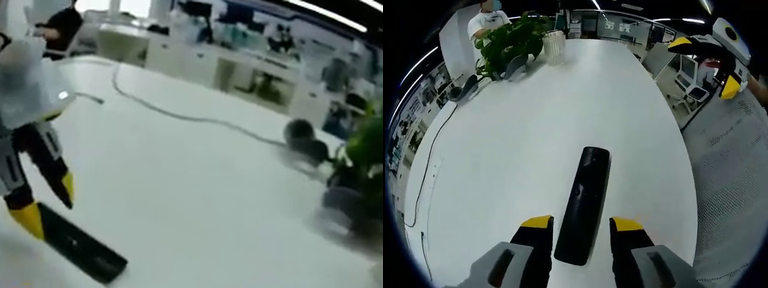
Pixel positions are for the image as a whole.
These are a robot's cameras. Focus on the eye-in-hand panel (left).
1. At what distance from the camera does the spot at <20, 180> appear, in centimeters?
approx. 23.9 cm
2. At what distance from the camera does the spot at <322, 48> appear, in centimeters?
approx. 424.2 cm
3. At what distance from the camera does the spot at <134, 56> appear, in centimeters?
approx. 272.0 cm
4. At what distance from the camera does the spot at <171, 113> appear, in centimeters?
approx. 78.3 cm
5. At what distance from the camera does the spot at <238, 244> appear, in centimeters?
approx. 38.6 cm
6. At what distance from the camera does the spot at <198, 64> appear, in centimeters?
approx. 247.8 cm
